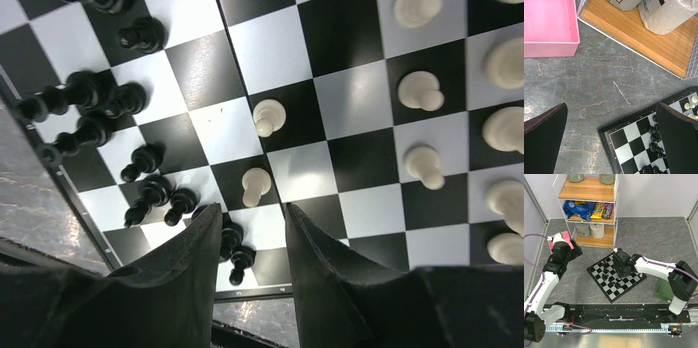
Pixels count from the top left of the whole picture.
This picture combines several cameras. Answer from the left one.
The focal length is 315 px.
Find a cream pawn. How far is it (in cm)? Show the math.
Location: (255, 185)
Edges: (256, 167), (256, 204)
Size in the image = 204 - 167 = 37 px
True size ≈ 2.0 cm
Distance from the camera = focal length × true size / size in the image = 315 × 2.0 / 37 = 17.0 cm
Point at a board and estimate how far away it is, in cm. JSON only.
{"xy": [354, 98], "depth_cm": 14.5}
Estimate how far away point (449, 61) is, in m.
0.131
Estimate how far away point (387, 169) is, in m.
0.159
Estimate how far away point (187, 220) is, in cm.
19.6
